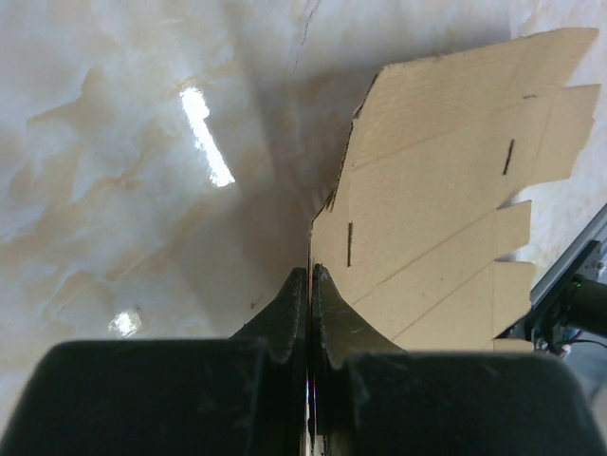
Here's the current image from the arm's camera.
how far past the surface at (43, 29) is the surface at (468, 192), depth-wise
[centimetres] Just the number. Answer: 15
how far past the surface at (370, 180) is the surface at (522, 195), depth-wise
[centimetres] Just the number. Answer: 14
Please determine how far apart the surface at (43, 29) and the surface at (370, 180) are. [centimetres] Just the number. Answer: 15
